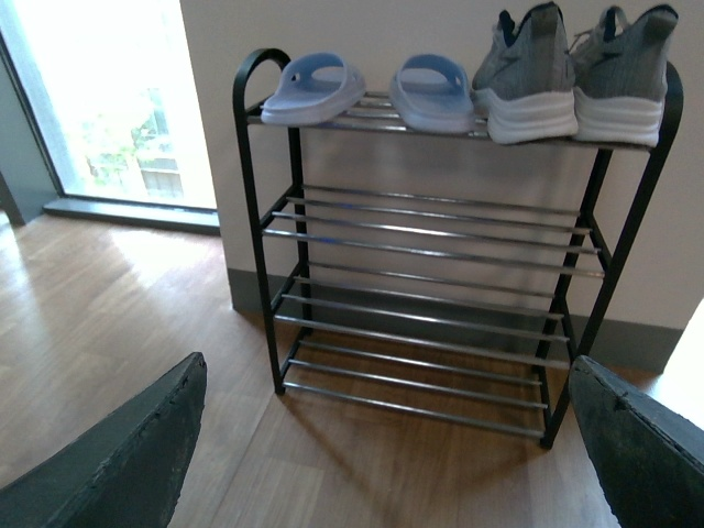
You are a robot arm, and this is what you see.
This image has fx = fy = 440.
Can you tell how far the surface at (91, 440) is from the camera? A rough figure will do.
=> Close to 7cm.
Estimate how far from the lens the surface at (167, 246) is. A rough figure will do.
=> 149cm.
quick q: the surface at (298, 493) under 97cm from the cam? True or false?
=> true
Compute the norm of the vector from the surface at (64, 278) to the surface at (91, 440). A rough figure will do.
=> They're about 152cm apart.
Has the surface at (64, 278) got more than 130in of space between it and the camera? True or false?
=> false
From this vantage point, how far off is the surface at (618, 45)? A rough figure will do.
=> 45cm, roughly.
